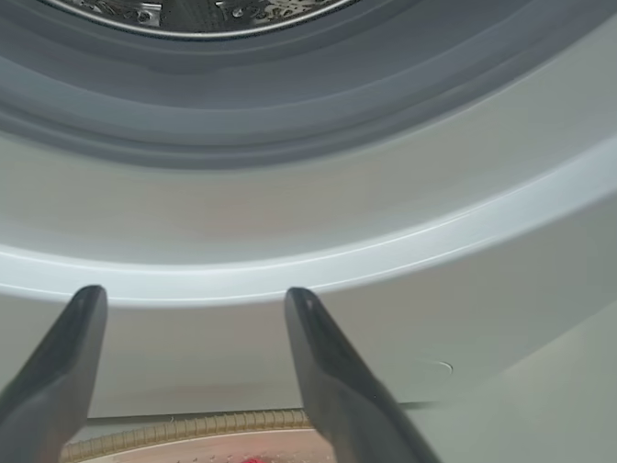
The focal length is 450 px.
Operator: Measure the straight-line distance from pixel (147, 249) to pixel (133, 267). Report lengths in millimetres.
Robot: 13 mm.
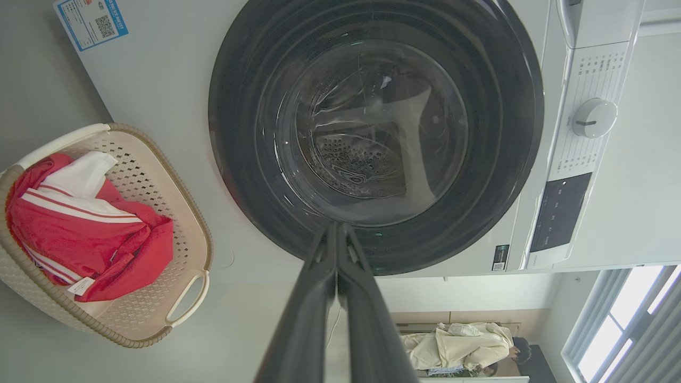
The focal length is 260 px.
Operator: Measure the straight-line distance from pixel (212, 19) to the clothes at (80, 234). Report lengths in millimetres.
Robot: 309 mm.
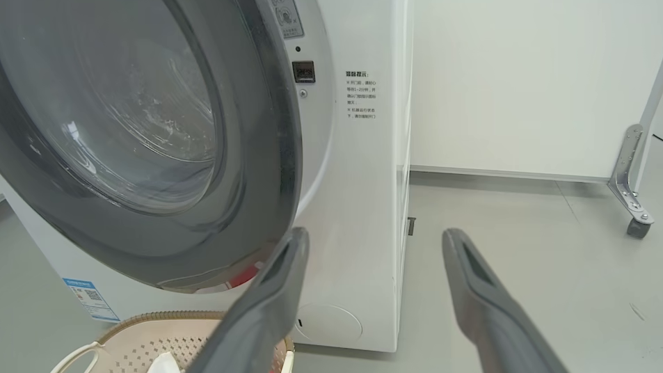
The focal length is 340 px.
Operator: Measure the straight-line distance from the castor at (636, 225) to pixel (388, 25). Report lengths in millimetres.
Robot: 803 mm.
